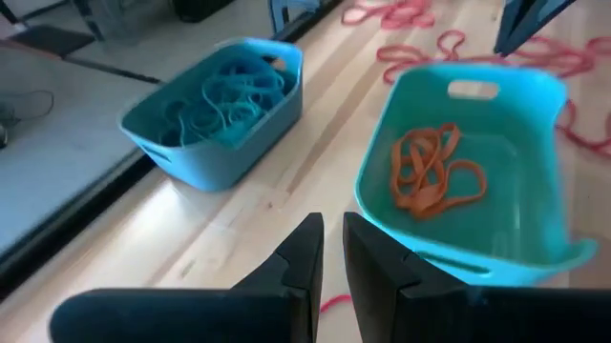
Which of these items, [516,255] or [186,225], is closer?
[516,255]

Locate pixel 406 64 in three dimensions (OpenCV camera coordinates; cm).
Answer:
(11.0, -12.3, 34.5)

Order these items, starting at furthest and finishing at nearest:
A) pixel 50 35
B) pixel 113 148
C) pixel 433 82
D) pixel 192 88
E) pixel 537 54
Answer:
1. pixel 50 35
2. pixel 113 148
3. pixel 537 54
4. pixel 192 88
5. pixel 433 82

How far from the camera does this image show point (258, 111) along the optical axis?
25.7 centimetres

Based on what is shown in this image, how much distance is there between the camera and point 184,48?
8.683 feet

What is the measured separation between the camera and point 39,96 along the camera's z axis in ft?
7.936

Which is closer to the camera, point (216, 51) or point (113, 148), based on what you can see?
point (216, 51)

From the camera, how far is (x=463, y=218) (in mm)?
201

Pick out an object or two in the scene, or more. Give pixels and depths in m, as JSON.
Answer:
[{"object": "teal basket", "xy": [459, 172], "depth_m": 0.225}]

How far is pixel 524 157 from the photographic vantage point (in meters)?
0.218

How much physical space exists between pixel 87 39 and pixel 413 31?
3.667 meters

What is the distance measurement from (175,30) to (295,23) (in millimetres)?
3067

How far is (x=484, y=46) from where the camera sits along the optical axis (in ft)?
1.137

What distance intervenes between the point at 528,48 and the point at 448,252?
298mm

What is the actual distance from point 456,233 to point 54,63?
12.229 feet

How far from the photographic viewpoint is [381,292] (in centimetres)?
6.8

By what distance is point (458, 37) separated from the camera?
0.369 m

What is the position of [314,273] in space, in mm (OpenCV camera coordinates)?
(1, 21, 65)
